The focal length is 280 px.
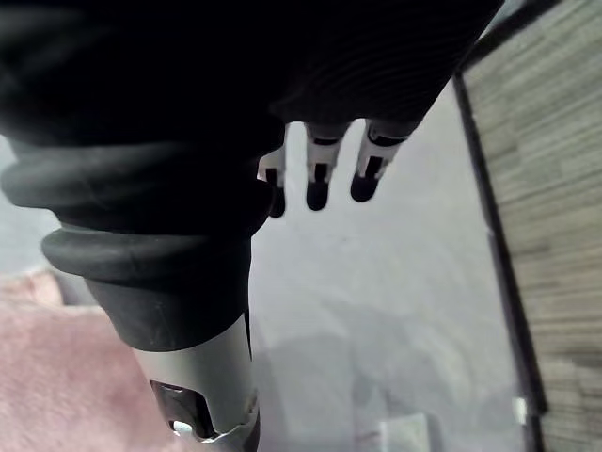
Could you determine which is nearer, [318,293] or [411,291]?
[318,293]

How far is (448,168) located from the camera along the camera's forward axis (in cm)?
63.3

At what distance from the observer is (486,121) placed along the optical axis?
0.652m

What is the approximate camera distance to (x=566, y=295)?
0.519 metres

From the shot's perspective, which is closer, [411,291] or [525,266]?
[411,291]

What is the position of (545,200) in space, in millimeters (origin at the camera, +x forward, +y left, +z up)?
(554, -489, 71)

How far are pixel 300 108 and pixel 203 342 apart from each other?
6.4 cm

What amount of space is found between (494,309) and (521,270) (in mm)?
104

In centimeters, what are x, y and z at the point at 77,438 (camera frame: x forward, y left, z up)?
(23.0, 17.8, -16.6)

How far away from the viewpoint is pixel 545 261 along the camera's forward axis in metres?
0.552

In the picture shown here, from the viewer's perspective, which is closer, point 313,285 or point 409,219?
point 313,285

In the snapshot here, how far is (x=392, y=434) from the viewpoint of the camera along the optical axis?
0.378 meters

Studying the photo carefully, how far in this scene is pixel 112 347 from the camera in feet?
0.852

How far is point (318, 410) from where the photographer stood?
1.113 feet

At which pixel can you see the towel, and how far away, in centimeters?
(66, 378), 23.8 centimeters

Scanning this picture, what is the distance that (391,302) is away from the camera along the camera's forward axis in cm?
44.3

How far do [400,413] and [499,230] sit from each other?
46.1 cm

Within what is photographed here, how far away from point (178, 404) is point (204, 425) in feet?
0.037
